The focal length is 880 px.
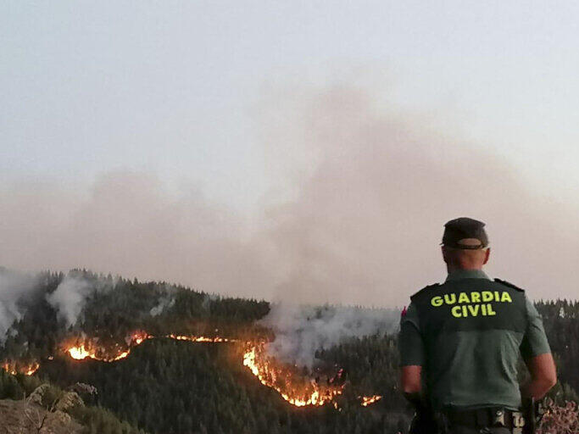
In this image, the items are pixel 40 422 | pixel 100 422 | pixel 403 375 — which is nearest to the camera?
pixel 403 375

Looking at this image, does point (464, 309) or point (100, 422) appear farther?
point (100, 422)

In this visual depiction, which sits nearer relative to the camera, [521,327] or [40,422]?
[521,327]

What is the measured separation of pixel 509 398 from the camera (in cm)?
628

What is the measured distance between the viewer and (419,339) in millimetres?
6372

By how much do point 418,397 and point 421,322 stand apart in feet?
1.80

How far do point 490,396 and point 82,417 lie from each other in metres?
53.4

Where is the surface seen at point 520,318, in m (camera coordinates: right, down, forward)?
(1.67, 0.73, 6.31)

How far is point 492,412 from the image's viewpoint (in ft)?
20.5

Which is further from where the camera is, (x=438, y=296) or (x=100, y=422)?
(x=100, y=422)

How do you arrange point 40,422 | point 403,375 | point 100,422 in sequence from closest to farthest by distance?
point 403,375, point 40,422, point 100,422

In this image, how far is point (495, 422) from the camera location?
6.21m

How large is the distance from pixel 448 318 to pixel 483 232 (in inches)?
26.9

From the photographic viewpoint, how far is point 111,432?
177 ft

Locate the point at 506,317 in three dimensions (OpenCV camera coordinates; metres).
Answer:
(1.56, 0.72, 6.28)

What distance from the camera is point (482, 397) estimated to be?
624cm

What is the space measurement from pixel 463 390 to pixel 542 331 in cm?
76

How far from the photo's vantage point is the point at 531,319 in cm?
636

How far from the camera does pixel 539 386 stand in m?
6.47

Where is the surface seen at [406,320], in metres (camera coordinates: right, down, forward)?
(0.86, 0.76, 6.41)

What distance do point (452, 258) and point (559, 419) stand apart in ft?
28.3

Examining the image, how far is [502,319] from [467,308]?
0.26m

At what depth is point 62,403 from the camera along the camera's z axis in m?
15.7
